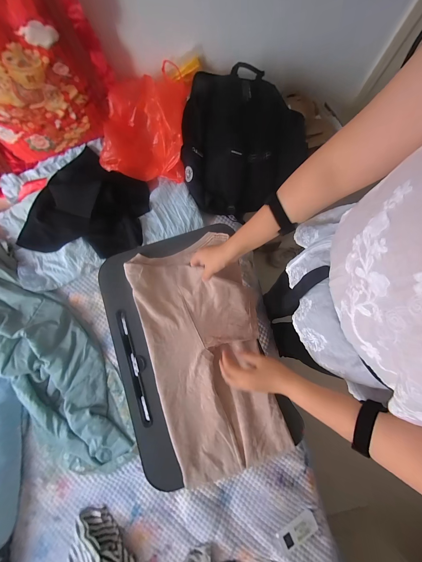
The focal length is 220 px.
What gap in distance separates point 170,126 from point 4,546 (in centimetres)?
143.4

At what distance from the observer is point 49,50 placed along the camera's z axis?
59.0cm

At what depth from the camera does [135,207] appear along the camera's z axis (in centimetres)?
79.6

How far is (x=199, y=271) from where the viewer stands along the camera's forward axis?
54.4 centimetres

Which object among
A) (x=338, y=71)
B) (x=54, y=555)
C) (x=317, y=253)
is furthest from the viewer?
(x=338, y=71)

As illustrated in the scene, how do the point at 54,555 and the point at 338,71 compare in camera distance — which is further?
the point at 338,71

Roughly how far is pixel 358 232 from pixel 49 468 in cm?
112.6

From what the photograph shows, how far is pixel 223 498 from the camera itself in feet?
2.393

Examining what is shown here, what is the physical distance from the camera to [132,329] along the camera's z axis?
0.584 m

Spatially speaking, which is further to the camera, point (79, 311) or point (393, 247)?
point (79, 311)

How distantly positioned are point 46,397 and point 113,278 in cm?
53.4

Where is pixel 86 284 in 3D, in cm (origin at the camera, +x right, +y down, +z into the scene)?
(-48.3, 1.2, 84.1)

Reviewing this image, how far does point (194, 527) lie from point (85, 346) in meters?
0.701

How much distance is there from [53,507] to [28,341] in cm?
57.1

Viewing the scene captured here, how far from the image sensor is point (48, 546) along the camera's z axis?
2.307ft

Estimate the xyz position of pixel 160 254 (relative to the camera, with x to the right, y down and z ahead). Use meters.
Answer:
(-0.139, -0.073, 0.595)

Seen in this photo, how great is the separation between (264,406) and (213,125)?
90.0cm

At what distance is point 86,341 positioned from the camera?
30.37 inches

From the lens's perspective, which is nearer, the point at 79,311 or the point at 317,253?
the point at 317,253

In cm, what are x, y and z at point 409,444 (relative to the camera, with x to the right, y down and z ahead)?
(25.2, 20.8, 27.5)

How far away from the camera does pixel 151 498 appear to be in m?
0.727

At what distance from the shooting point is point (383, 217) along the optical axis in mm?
205

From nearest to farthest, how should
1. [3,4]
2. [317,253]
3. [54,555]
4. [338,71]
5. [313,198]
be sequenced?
[313,198] < [317,253] < [3,4] < [54,555] < [338,71]
